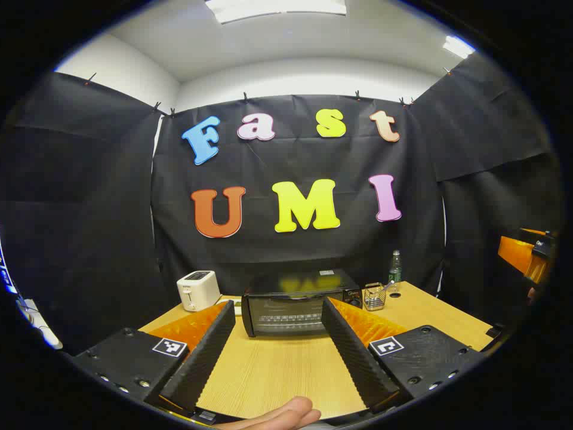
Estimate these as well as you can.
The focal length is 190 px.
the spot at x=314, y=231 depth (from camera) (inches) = 36.1
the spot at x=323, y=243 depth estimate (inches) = 35.7
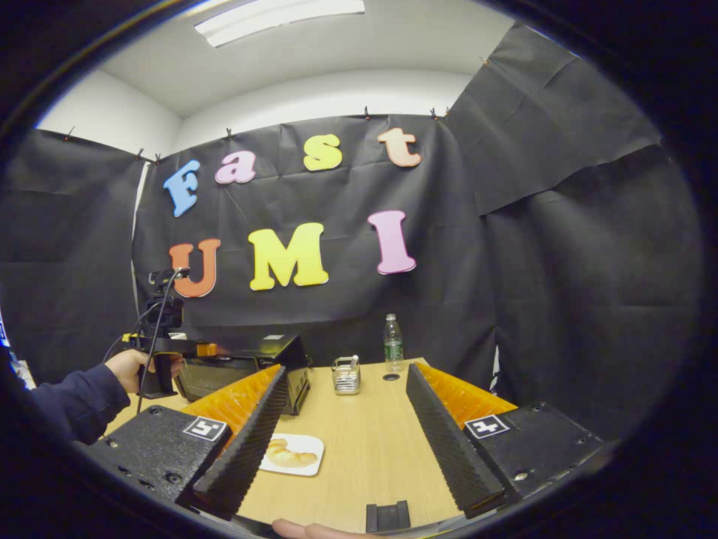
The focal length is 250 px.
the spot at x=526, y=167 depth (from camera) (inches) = 25.8
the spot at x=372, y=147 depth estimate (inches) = 44.6
